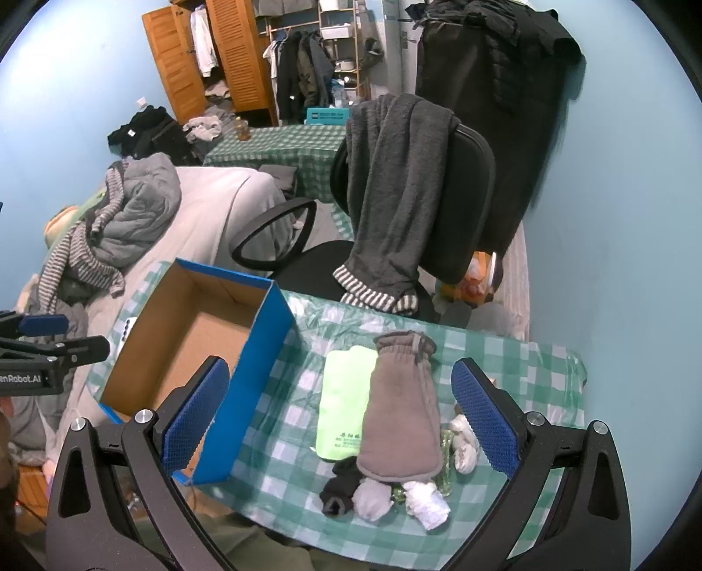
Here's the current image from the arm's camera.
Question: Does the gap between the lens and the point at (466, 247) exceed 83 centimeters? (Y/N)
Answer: N

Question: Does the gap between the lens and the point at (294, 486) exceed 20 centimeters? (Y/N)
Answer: Y

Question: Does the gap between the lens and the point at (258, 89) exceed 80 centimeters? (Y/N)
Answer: Y

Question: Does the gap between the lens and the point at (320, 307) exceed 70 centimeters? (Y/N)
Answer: N

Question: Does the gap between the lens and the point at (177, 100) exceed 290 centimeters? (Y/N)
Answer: N

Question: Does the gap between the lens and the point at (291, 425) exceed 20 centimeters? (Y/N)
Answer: Y

